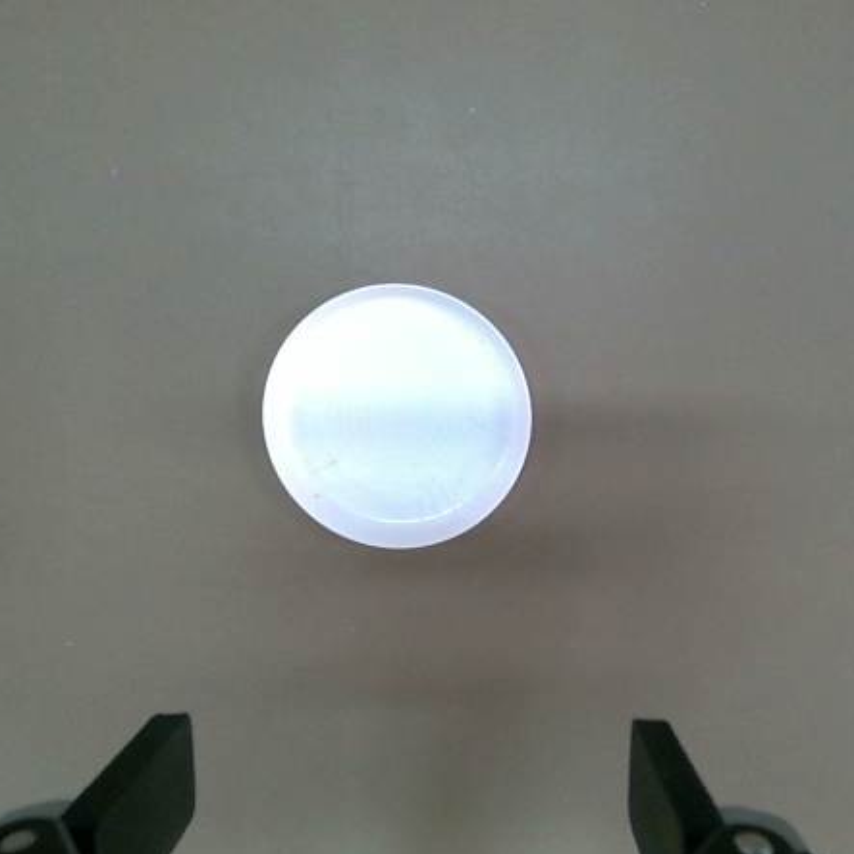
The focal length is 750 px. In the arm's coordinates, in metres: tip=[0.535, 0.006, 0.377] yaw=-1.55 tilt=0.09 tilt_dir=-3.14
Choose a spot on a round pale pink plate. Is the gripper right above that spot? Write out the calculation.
Round pale pink plate: at (400, 415)
Going straight down, the gripper lands at: (447, 440)
Error right in the image: about -0.034 m
Error up in the image: about 0.019 m
Image right, in the arm's axes = (cos(yaw), sin(yaw)) = (cos(-1.55), sin(-1.55)) = (0.021, -1.000)
Image up, in the arm's axes = (-sin(yaw), cos(yaw)) = (1.000, 0.021)
Move = error right * image right + error up * image up = -0.034 * (0.021, -1.000) + 0.019 * (1.000, 0.021) = (0.018, 0.034) m
Goal = tip + move = (0.535, 0.006) + (0.018, 0.034) = (0.553, 0.040) m
Length of the move = sqrt(0.018^2 + 0.034^2) = 0.038 m
Lined up (within 0.02 m)? 0.038 >= 0.02, so no
